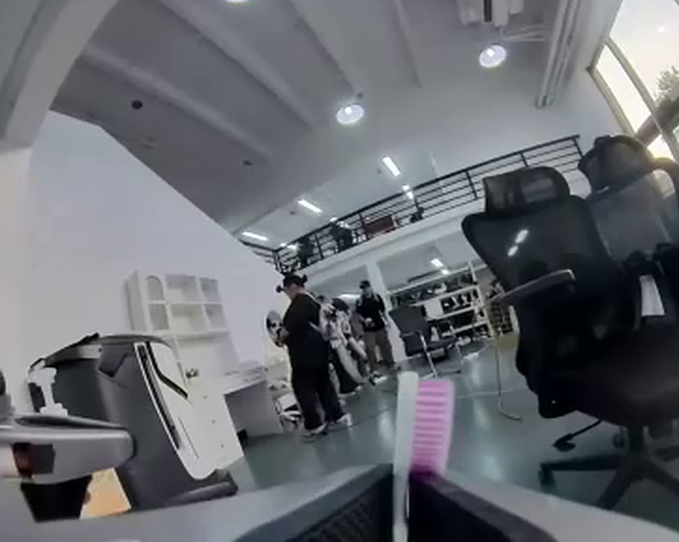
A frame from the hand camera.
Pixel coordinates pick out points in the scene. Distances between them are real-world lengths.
Operator: distance from the spot at pixel (469, 400) to the spot at pixel (591, 209)? A rough figure will do. Use a full sentence.
Robot: A string stretched from the spot at pixel (469, 400) to the spot at pixel (591, 209) would measure 1.7 m.
Operator: I want to know how far the spot at pixel (334, 90) is from the camera. A rough figure will do. Use a full sentence.
Robot: Seen from the camera, the spot at pixel (334, 90) lies at a depth of 5.8 m.
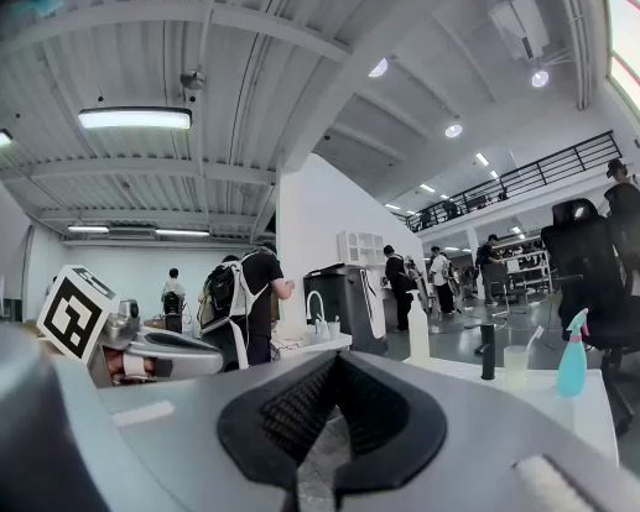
Operator: distance from the spot at pixel (365, 238) to the spot at pixel (181, 170)? A rough figure will do. Use a full sentence.
Robot: A string stretched from the spot at pixel (365, 238) to the spot at pixel (181, 170) would measure 3.1 m.
Operator: I want to know how far the spot at pixel (471, 193) is from the camera. A rough figure will do. Use a full sentence.
Robot: Seen from the camera, the spot at pixel (471, 193) lies at a depth of 5.2 m.
